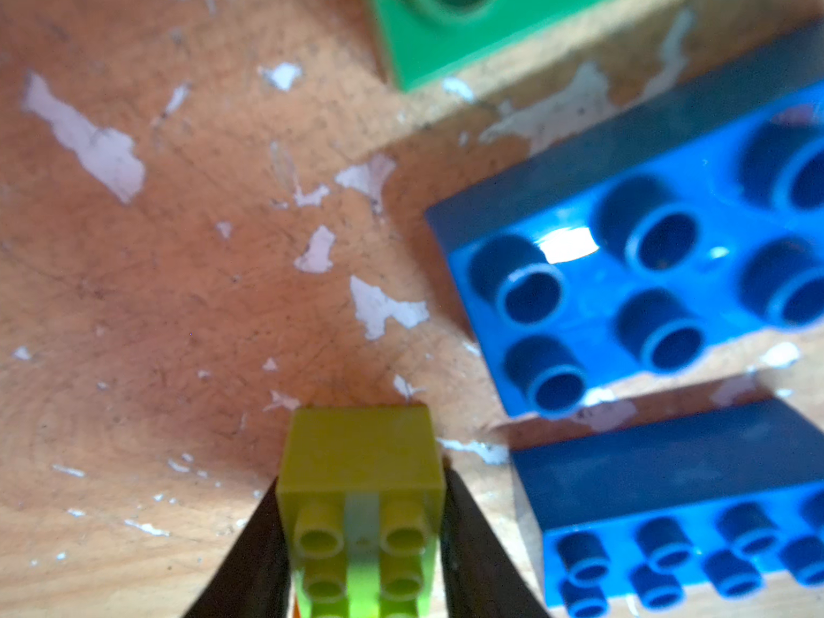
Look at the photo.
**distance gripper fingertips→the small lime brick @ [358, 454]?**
2.8 centimeters

